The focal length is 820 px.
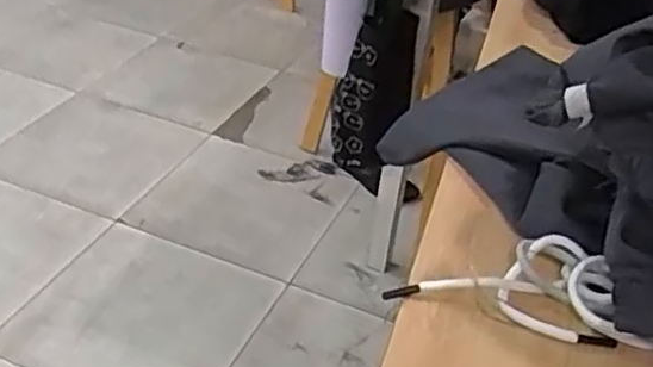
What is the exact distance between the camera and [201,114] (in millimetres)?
2110

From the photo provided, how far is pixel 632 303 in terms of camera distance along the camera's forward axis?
0.447 meters

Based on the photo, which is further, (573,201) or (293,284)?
(293,284)

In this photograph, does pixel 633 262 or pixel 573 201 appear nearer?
pixel 633 262

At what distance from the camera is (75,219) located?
174.2cm

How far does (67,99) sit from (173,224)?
62.6cm

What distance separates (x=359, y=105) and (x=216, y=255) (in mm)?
531

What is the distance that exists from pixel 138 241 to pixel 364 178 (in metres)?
0.532

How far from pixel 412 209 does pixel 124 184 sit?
646mm

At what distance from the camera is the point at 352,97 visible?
1327mm

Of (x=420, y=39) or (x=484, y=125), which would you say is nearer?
(x=484, y=125)

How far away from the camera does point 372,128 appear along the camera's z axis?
1394 mm

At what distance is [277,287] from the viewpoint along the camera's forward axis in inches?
63.31

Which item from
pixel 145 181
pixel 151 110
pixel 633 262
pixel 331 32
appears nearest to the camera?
pixel 633 262

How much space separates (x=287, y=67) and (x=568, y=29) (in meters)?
1.716

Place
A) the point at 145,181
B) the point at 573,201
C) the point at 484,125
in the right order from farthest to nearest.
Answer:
the point at 145,181, the point at 484,125, the point at 573,201

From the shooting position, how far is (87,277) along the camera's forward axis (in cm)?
157.4

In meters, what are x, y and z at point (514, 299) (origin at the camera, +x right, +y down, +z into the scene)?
(0.115, 0.071, 0.506)

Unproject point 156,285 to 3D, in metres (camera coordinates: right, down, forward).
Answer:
(-0.327, 0.196, 1.575)

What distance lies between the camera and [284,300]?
156.8 centimetres

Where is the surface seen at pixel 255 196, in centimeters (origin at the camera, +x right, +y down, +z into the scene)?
(-16.5, 2.9, 189.5)

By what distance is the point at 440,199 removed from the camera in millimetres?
569

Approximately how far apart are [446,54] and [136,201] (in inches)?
33.45
